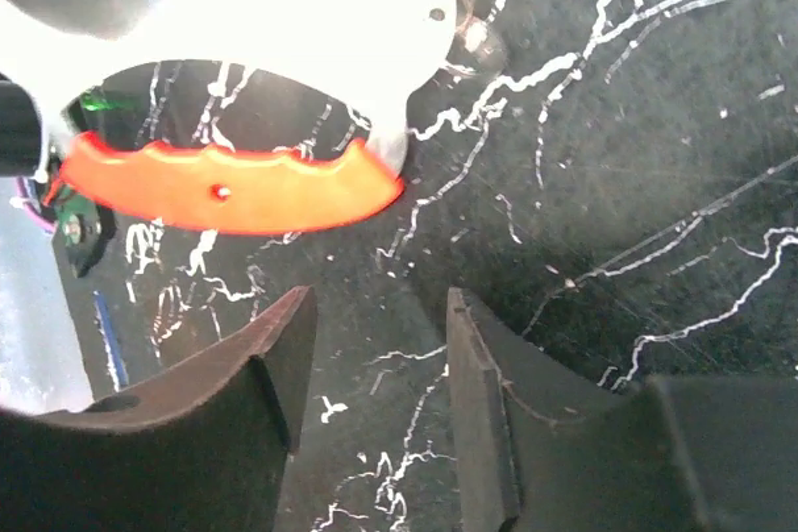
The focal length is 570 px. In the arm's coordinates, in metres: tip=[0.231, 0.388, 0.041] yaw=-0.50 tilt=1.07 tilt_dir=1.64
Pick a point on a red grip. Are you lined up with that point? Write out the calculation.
Red grip: at (207, 187)
Where the gripper would land if it went straight down: (430, 291)
Offset right in the image ~ -0.062 m
Offset up in the image ~ 0.030 m
Image right, in the arm's axes = (cos(yaw), sin(yaw)) = (cos(-0.50), sin(-0.50)) = (0.878, -0.479)
Image up, in the arm's axes = (-sin(yaw), cos(yaw)) = (0.479, 0.878)
Move = offset right * image right + offset up * image up = -0.062 * (0.878, -0.479) + 0.030 * (0.479, 0.878) = (-0.040, 0.056) m
Target = tip + move = (0.231, 0.388) + (-0.040, 0.056) = (0.191, 0.444) m
Length of the move = sqrt((-0.040)**2 + 0.056**2) = 0.069 m
Lined up (within 0.02 m)? 0.069 >= 0.02, so no
